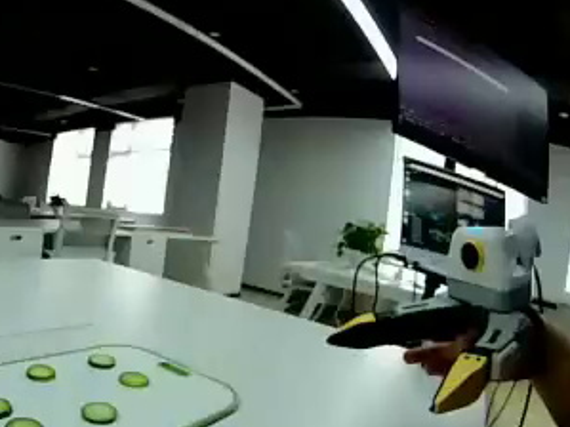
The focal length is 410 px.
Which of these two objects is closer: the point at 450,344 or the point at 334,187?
the point at 450,344

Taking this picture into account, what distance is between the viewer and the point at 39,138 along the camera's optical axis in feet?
18.61

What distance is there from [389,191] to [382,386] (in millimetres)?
4406

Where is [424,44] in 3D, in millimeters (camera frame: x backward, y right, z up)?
(-873, 353, 409)

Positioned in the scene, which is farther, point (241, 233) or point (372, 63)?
point (241, 233)

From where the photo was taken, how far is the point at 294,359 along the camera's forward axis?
576mm

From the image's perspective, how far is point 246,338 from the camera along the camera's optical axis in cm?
64.6

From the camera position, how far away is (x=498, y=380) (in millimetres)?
254

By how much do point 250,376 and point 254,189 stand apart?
15.236 ft

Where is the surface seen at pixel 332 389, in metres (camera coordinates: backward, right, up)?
(-0.482, 0.070, -0.219)

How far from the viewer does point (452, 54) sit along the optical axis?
0.91 m

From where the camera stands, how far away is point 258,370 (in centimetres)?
50.1

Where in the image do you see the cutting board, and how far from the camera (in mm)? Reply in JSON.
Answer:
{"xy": [77, 422], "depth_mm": 264}

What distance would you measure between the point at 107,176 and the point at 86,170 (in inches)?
15.13

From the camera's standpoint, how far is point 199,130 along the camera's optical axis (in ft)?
15.85

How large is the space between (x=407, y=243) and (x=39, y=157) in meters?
6.43

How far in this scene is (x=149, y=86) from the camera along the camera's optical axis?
5.07 meters

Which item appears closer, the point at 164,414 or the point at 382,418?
the point at 164,414
